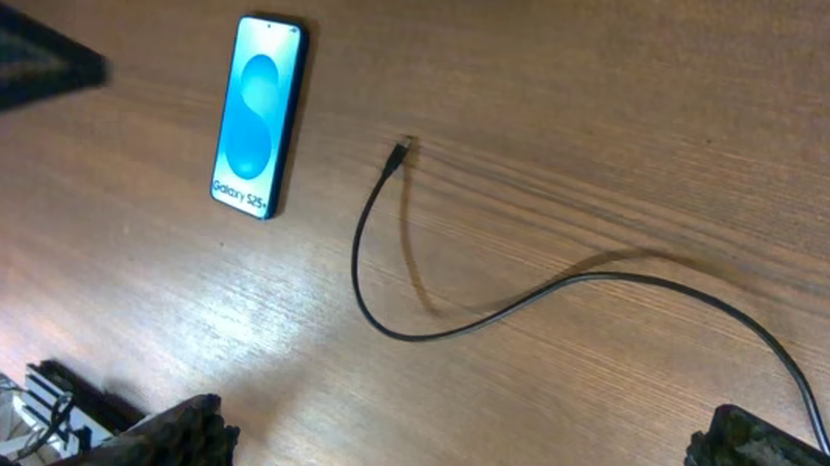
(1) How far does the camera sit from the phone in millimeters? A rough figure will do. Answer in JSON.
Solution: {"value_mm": 407}
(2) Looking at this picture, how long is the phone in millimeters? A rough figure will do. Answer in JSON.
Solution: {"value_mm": 160}
